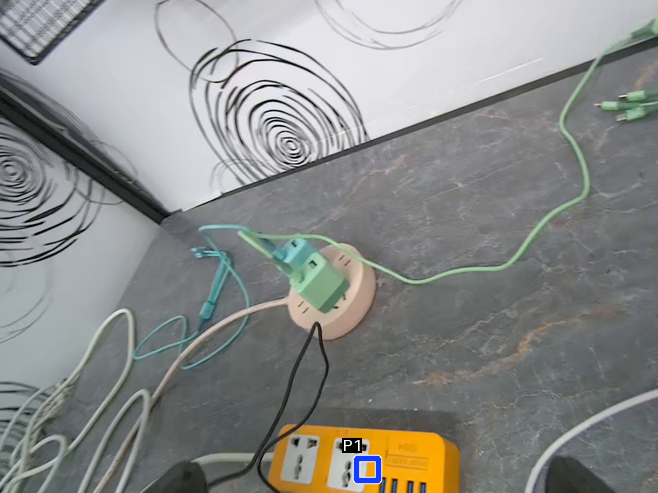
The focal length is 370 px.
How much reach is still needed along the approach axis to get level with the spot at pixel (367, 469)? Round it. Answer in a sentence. The spot at pixel (367, 469) lies ahead of the gripper tips, along the gripper axis, by 5 inches.
